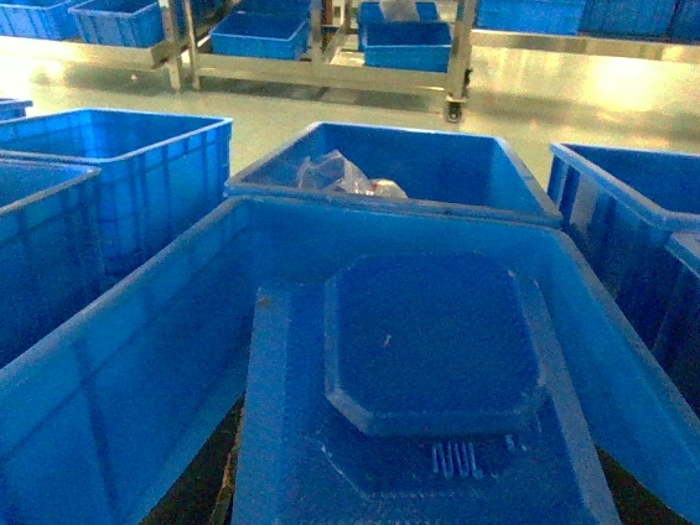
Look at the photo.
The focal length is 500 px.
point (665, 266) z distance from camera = 465 millimetres
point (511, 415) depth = 62 millimetres
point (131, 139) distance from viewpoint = 982 millimetres
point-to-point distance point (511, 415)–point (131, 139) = 1055 millimetres
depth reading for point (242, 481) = 62 millimetres
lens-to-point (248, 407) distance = 68 millimetres
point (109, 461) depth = 289 millimetres
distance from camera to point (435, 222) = 489 millimetres
